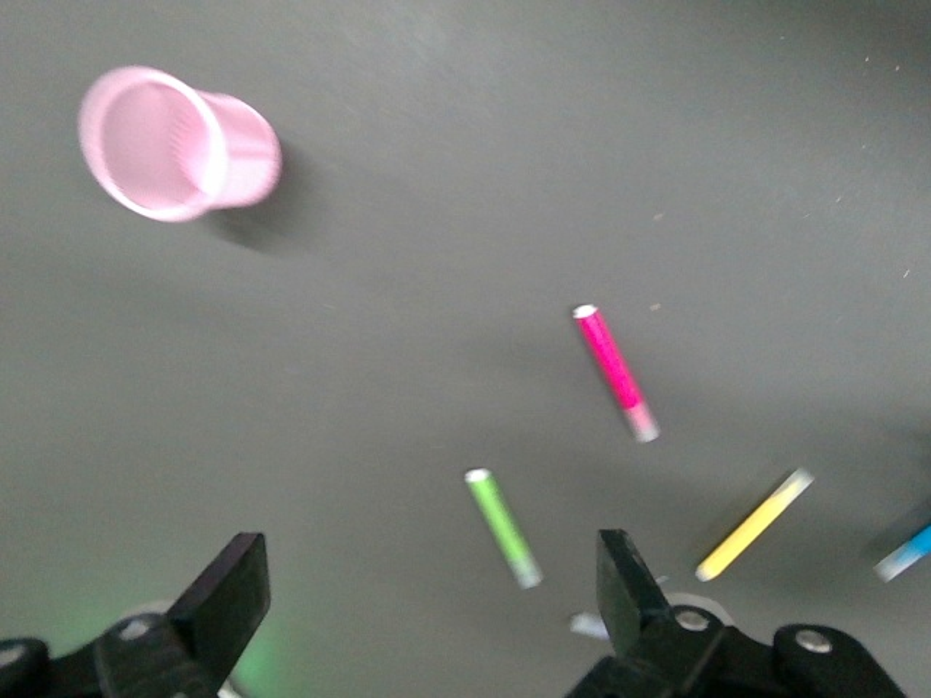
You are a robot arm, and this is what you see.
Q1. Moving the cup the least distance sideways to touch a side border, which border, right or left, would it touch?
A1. left

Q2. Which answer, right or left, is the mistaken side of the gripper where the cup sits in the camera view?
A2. right

